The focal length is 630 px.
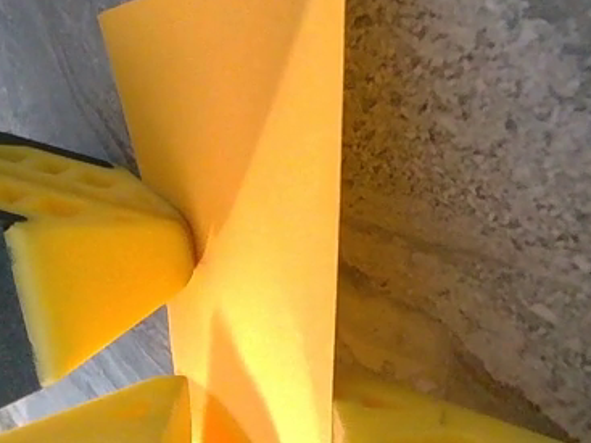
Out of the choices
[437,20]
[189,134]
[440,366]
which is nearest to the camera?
[437,20]

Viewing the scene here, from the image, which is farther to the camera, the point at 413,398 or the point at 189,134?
the point at 189,134

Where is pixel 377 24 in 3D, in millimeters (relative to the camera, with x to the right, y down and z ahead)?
(12, -28, 88)

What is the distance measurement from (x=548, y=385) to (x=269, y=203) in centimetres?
5.3

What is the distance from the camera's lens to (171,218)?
0.141 meters

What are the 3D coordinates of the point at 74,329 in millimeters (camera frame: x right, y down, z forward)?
(-44, 21, 124)

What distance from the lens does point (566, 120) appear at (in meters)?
0.072

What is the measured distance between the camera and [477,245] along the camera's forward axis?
8.8 centimetres

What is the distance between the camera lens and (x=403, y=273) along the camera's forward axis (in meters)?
0.100

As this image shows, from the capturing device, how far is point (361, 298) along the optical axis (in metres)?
0.110

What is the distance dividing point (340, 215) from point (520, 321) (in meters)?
0.033

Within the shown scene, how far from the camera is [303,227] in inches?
4.28

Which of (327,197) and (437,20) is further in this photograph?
(327,197)

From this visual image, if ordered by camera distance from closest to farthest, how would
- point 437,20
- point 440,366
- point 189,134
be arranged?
point 437,20 → point 440,366 → point 189,134

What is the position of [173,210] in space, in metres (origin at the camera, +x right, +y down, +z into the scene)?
(-0.029, -0.003, 0.145)

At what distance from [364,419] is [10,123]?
0.707 feet

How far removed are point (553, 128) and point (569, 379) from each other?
3.2 centimetres

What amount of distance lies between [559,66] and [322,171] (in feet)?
0.132

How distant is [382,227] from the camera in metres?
0.100

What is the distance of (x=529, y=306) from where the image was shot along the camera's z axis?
0.085 m

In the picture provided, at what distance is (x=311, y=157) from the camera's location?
10.2 cm

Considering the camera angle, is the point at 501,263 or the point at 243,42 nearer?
the point at 501,263

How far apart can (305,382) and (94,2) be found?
10.7 cm
